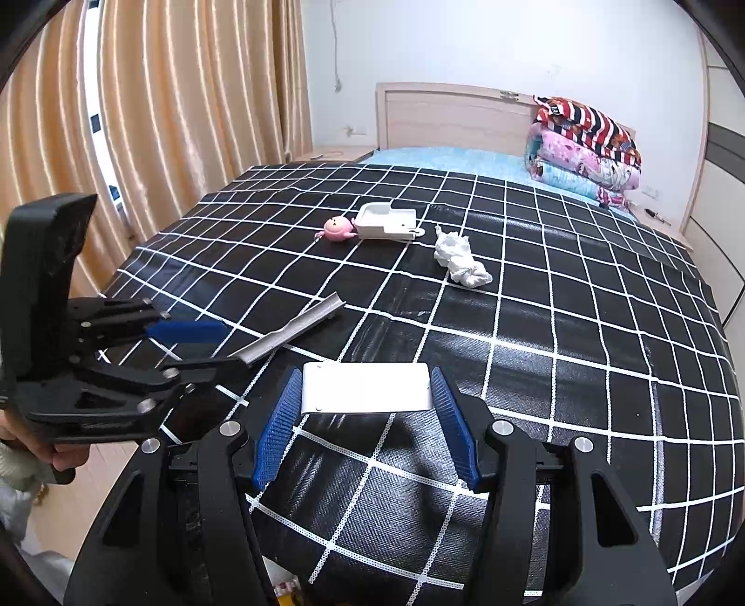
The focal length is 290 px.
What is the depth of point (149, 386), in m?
0.102
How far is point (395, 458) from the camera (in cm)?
13.6
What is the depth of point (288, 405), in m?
0.097
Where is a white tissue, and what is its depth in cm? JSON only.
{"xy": [454, 255], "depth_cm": 22.5}
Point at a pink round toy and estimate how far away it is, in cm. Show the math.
Position in the image: (337, 230)
Endpoints: (315, 236), (352, 224)
Size in pixels = √((352 − 315)² + (236 − 224)²) = 39 px
Real size ≈ 4.0 cm
Distance = focal length × real size / size in pixels = 290 × 4.0 / 39 = 29.7 cm
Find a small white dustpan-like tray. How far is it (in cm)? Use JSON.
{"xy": [378, 222], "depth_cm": 27.4}
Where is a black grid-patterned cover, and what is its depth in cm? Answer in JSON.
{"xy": [593, 331], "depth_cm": 18.0}
